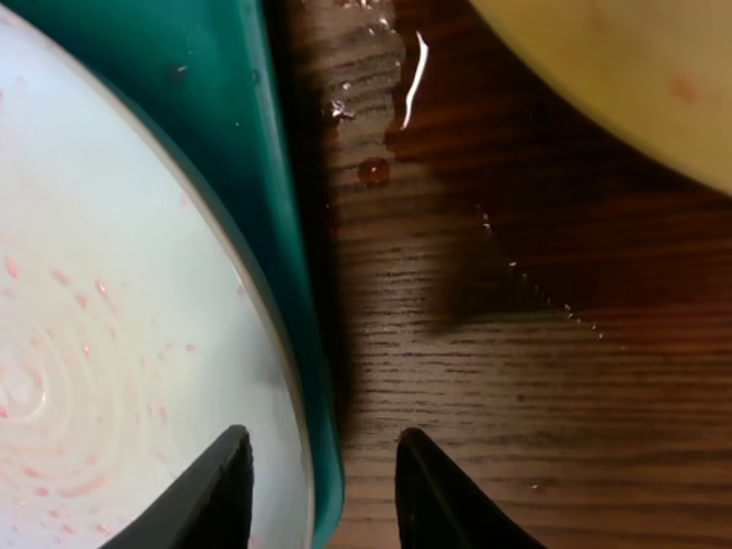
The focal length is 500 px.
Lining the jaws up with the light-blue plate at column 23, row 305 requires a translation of 2.8 inches left and 0.6 inches up.
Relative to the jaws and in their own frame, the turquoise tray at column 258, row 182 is 0.5 inches left, 1.8 inches up and 0.9 inches forward.
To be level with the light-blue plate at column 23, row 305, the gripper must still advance 1.3 inches.
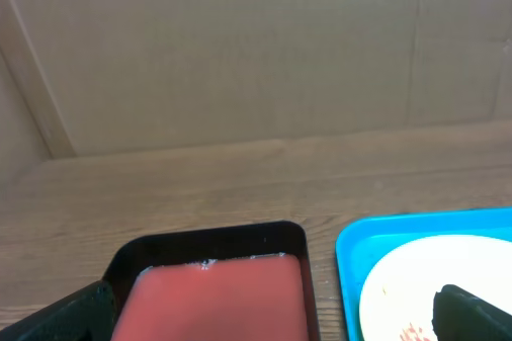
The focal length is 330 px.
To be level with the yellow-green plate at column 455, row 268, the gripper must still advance 6.4 inches.
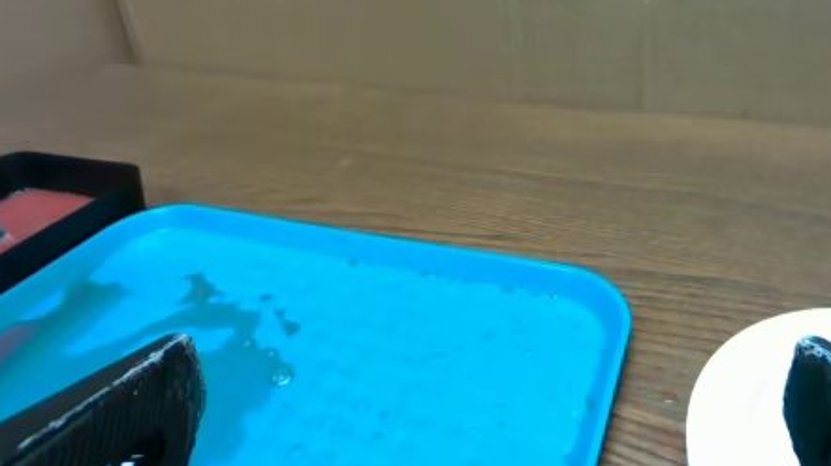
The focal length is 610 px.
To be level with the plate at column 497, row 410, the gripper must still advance 6.0 inches.
